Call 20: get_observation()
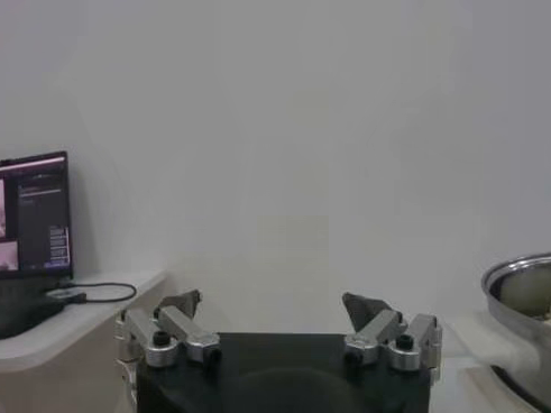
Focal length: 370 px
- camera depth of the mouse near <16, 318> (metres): 0.449
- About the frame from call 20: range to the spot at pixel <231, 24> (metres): 0.655
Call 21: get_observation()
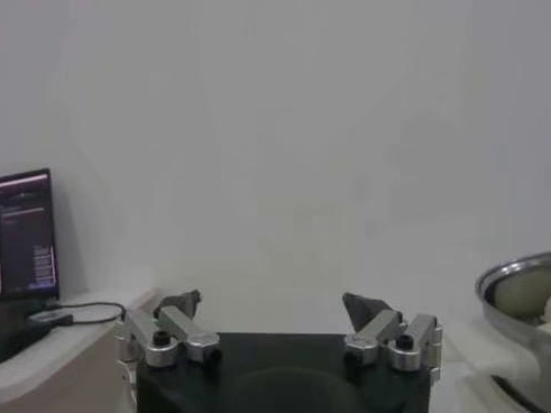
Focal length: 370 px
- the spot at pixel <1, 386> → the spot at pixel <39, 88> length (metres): 0.563
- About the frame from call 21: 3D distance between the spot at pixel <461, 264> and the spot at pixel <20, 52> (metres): 0.908
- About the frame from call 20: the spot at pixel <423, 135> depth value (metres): 0.624
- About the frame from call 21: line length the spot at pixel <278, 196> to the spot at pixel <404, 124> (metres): 0.243
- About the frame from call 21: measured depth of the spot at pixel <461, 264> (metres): 0.628
